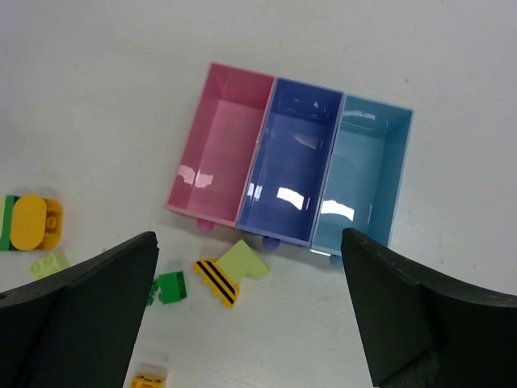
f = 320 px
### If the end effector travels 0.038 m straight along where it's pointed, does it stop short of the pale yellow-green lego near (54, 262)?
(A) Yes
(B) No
(A)

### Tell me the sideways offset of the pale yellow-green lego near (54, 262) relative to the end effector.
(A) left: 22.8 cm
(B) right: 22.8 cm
(A)

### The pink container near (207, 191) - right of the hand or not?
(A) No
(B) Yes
(A)

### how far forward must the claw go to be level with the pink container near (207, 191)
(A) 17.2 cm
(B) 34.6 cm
(A)

